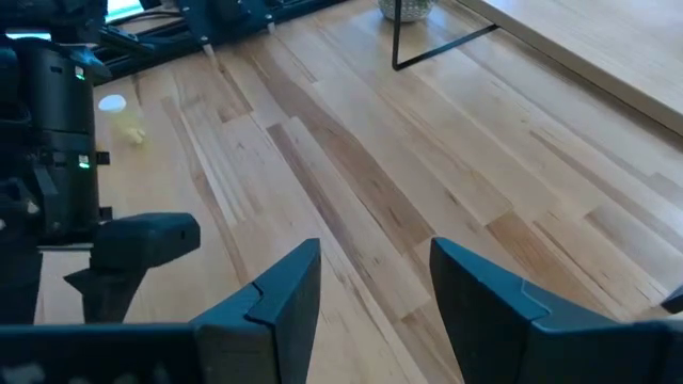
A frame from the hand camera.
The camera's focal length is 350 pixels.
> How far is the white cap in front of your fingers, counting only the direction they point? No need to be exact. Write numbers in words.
Thirty centimetres.
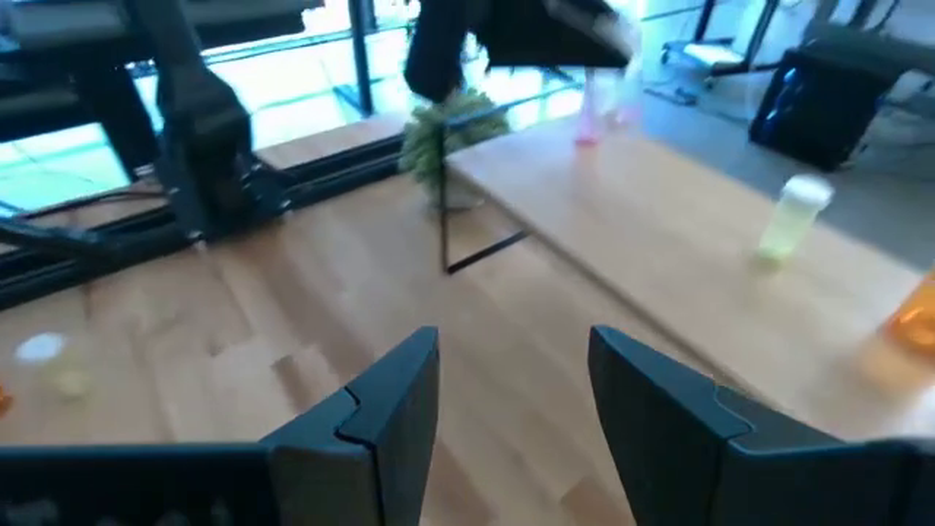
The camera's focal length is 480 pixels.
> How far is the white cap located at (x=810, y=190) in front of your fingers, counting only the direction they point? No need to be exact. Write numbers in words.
Twenty-one centimetres.
